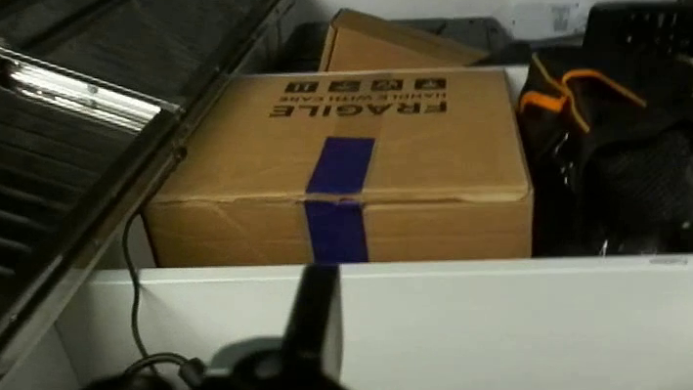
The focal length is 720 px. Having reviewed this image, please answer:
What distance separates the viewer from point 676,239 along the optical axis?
1.729 ft

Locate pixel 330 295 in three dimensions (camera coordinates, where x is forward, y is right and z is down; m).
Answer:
(0.140, -0.003, 0.020)

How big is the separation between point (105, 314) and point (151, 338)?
3.7cm

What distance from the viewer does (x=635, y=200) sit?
53.1cm

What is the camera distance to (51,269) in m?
0.46

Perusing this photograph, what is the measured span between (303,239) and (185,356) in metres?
0.12

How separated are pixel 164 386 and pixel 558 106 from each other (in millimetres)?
534

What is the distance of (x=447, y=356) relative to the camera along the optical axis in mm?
509

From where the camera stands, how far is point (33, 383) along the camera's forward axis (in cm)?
51.2

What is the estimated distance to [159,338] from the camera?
538mm

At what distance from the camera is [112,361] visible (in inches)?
21.64

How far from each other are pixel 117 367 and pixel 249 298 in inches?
4.79

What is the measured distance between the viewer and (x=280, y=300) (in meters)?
0.51

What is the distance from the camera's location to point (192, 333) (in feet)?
1.75

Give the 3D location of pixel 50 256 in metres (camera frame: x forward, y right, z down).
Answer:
(0.467, -0.182, 0.039)

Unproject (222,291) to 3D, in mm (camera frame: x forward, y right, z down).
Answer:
(516, -87, 69)
